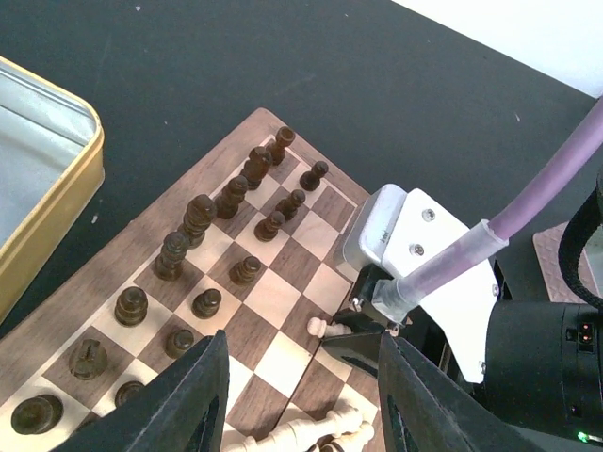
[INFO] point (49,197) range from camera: 184 mm
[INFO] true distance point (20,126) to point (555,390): 325 mm
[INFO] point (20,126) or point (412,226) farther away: point (20,126)
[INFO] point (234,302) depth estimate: 234 mm
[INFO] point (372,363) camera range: 201 mm
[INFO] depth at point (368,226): 146 mm
